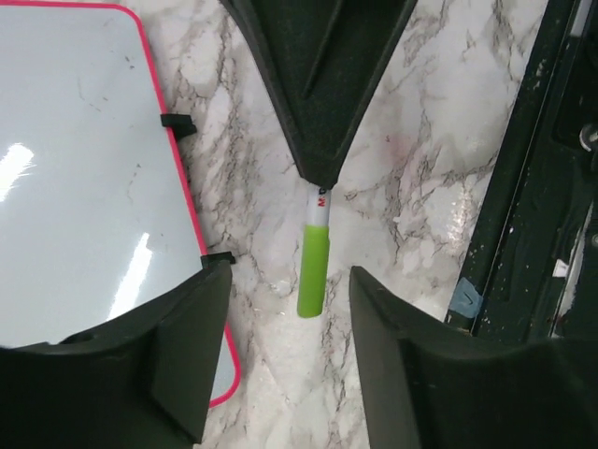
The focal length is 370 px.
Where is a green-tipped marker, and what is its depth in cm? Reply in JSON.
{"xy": [316, 242], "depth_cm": 15.7}
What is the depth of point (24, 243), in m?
0.302
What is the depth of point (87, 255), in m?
0.317
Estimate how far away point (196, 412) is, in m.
0.103
